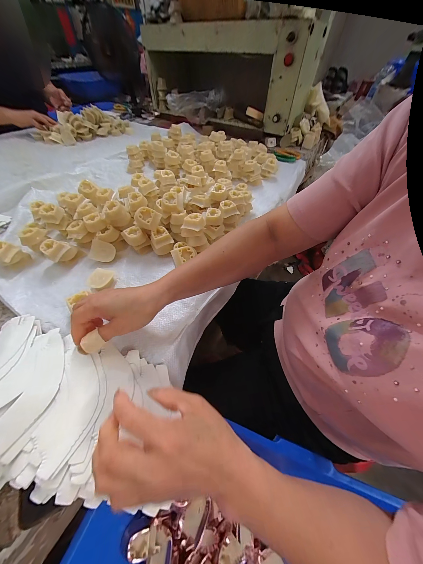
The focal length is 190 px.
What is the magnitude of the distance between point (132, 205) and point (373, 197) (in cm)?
39.5

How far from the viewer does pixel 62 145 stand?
76.3 centimetres

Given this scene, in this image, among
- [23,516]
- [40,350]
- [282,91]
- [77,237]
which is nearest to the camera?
[23,516]

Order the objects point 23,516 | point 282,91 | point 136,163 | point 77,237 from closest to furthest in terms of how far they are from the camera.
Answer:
point 23,516, point 77,237, point 136,163, point 282,91

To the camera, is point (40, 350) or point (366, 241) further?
point (40, 350)

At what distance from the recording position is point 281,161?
2.365ft

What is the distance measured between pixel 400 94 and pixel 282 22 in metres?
1.08

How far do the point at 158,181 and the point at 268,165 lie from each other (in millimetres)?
357

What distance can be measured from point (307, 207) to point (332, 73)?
2.02 m

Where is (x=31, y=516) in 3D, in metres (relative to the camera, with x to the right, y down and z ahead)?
(-0.166, 0.216, 0.179)

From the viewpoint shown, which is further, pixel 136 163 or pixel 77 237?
pixel 136 163

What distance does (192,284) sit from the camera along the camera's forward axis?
0.873 ft

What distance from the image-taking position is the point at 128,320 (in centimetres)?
23.0

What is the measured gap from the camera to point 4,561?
0.565 ft

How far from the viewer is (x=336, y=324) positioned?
22.6 cm

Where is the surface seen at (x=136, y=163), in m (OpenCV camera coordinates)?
(-0.241, -0.381, 0.622)

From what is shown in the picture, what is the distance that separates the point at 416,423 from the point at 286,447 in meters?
0.21

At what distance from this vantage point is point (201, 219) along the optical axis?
357 millimetres

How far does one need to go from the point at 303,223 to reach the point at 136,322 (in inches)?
9.71

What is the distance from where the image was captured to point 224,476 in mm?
164

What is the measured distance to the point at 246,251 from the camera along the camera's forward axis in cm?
27.7

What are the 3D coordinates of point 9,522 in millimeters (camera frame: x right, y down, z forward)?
(-193, 230, 185)

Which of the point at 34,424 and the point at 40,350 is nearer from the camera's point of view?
the point at 34,424
